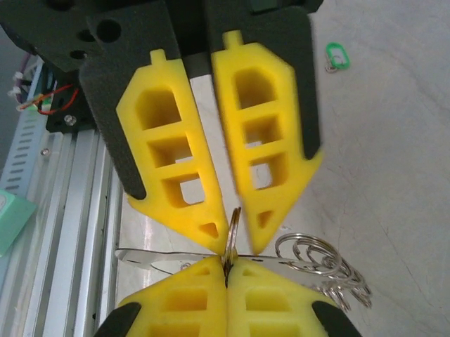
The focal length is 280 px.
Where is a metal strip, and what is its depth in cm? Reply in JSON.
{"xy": [60, 319], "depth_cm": 24.9}
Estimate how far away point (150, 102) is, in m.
0.076
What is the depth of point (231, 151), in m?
0.079
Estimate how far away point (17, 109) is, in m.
0.357
